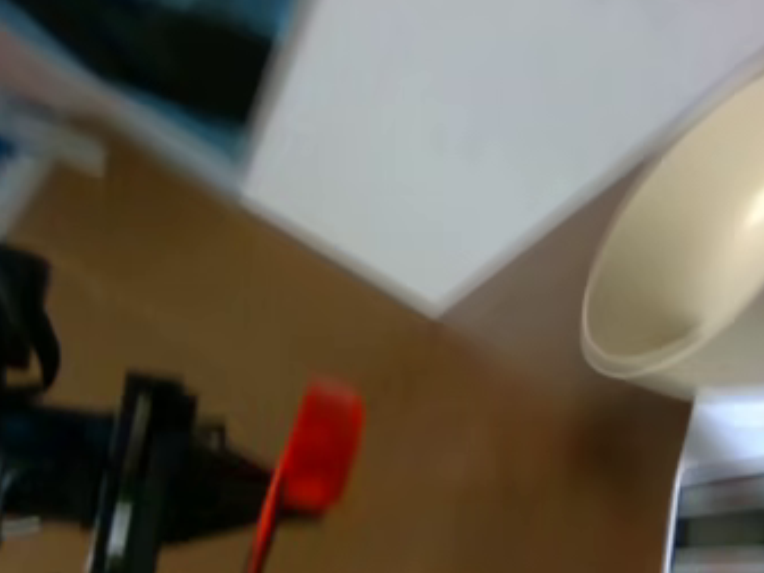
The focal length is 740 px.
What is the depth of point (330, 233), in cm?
108.6
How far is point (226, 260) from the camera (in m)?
1.067
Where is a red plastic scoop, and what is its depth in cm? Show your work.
Location: (310, 478)
Edges: (274, 477), (334, 502)
Apparent size = √((334 − 274)² + (502 − 477)²) = 65 px
Physical size ≈ 3.2 cm
Depth = focal length × physical size / apparent size = 740 × 3.2 / 65 = 36.4 cm
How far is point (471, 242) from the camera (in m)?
0.971
